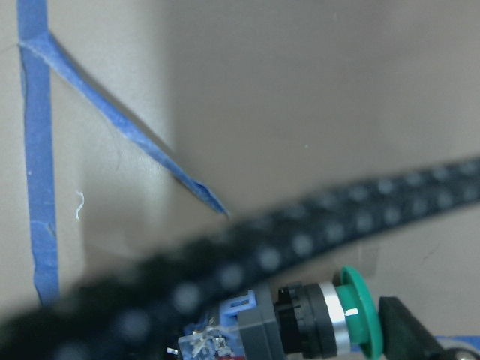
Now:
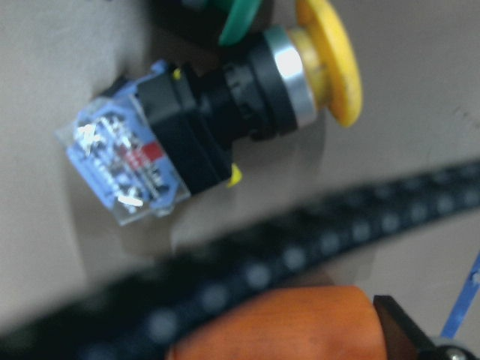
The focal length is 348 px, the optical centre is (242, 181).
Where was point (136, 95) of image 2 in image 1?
moved
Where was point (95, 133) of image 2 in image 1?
moved
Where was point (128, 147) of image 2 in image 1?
moved
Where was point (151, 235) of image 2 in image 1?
out of view
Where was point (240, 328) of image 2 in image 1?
out of view
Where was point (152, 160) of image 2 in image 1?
out of view
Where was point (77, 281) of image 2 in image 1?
out of view
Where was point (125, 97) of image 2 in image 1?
moved
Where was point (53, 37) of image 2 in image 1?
out of view
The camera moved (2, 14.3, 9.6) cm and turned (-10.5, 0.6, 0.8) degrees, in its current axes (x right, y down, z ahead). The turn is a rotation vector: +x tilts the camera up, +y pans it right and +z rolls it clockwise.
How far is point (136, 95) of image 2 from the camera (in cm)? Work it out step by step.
Match in image 1: it moved, so can't triangulate
Estimated depth ≈ 8.7 cm
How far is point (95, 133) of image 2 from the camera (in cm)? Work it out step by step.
Match in image 1: it moved, so can't triangulate
Estimated depth ≈ 9.0 cm
